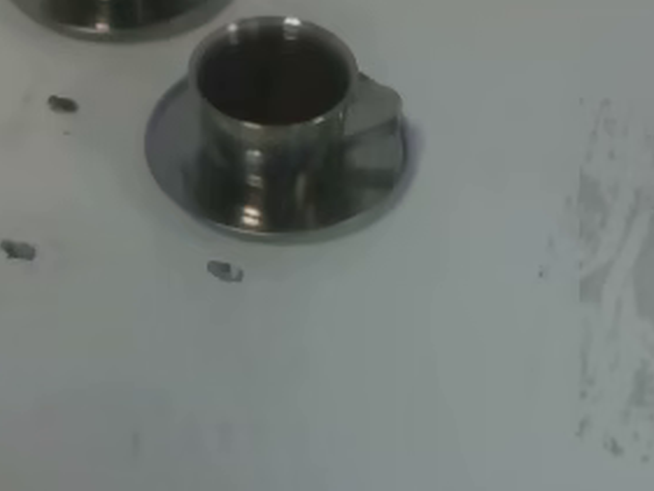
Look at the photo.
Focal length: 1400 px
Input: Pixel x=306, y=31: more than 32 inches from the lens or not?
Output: No
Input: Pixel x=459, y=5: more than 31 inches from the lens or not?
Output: No
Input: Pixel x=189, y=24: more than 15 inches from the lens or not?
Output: Yes
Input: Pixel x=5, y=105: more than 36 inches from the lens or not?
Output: No
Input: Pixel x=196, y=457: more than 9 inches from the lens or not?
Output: Yes
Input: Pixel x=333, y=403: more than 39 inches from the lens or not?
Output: No
